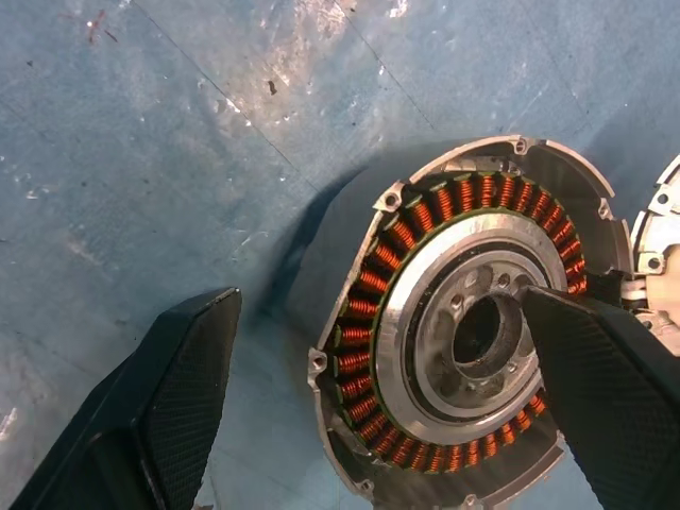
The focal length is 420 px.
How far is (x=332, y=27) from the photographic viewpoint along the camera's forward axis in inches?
4.37

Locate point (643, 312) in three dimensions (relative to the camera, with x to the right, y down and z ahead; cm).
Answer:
(9.3, 1.7, 12.5)

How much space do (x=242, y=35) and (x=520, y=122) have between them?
10.0cm

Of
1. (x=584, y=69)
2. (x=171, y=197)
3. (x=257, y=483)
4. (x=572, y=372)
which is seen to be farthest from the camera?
(x=584, y=69)

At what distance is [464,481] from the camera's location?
115 millimetres

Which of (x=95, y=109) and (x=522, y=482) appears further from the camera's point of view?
(x=522, y=482)

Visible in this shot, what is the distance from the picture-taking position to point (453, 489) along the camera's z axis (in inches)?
4.45

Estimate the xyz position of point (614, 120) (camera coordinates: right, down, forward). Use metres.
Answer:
(0.114, -0.055, 0.168)

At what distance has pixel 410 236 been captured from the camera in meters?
0.093

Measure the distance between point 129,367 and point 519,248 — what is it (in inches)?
3.46

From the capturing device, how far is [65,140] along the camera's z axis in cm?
9.1

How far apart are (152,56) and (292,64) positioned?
0.111ft

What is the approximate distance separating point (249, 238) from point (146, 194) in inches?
1.07

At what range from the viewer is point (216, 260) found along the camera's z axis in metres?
0.109

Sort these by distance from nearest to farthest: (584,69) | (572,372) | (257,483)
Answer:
(572,372) → (257,483) → (584,69)

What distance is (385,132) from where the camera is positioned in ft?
0.407

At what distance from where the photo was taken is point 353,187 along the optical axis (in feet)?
0.346

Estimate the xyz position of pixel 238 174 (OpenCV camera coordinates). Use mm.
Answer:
(-25, -21, 108)

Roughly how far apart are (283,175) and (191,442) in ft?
0.225

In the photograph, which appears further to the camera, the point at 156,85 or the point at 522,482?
the point at 522,482

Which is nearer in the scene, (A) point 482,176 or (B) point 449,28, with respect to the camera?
(A) point 482,176

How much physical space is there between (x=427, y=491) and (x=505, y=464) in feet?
0.091

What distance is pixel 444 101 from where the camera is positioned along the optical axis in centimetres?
13.2
